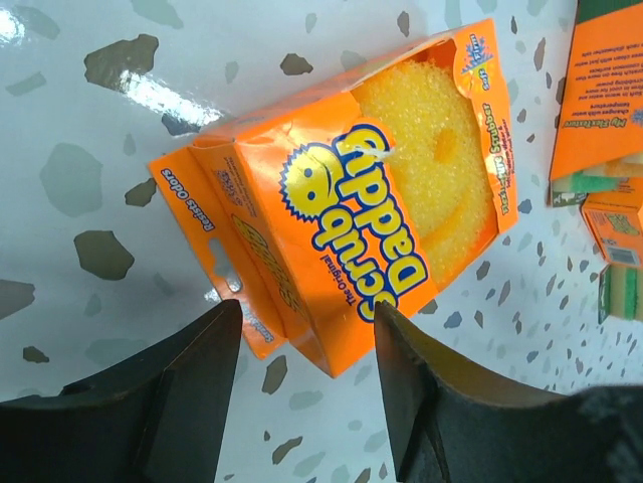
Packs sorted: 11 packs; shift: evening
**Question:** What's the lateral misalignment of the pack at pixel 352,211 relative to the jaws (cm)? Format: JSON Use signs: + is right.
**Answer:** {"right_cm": 1.7}

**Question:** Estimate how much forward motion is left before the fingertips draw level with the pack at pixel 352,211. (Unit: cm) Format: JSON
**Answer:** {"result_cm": 2.5}

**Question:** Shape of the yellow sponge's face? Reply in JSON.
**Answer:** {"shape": "round"}

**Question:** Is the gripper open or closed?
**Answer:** The gripper is open.

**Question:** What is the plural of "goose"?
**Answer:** Geese

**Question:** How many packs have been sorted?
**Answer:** 11 packs

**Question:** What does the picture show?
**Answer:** A black gripper is next to an orange Scrub Daddy box holding a yellow smiley sponge on a speckled surface, with more orange packaging and green sponges at the right.

